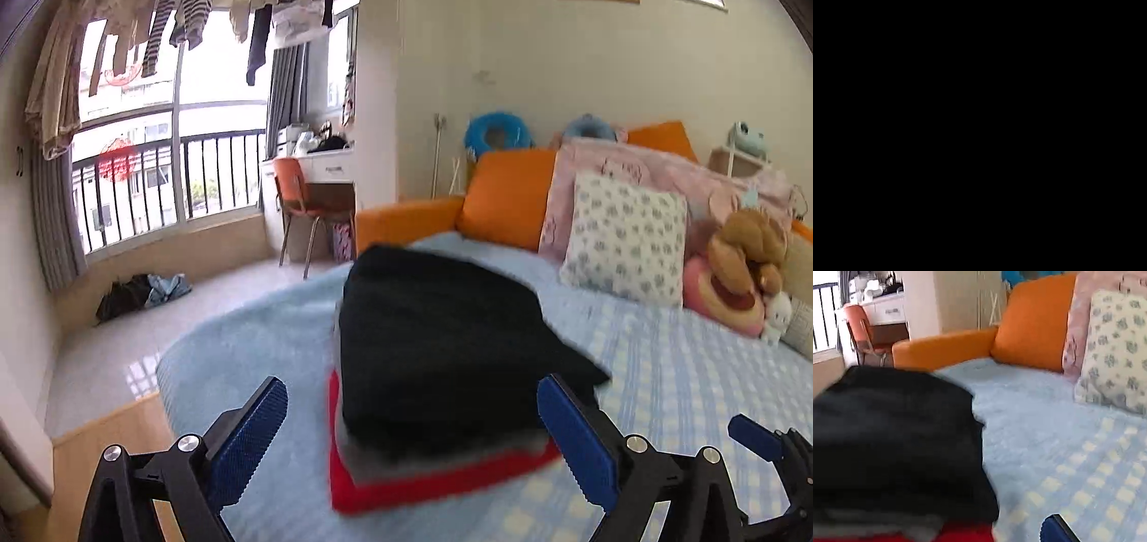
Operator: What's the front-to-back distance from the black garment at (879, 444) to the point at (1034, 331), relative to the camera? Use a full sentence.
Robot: Taking the black garment at (879, 444) as the reference, the point at (1034, 331) is farther away by 83 centimetres.
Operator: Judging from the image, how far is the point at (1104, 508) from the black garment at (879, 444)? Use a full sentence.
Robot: The point at (1104, 508) and the black garment at (879, 444) sit about 33 centimetres from each other.
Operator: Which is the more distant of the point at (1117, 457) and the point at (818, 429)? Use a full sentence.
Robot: As for the point at (1117, 457) and the point at (818, 429), the farther away is the point at (1117, 457).
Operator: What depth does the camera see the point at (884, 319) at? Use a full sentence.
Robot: Relative to the camera, the point at (884, 319) sits at a depth of 175 centimetres.
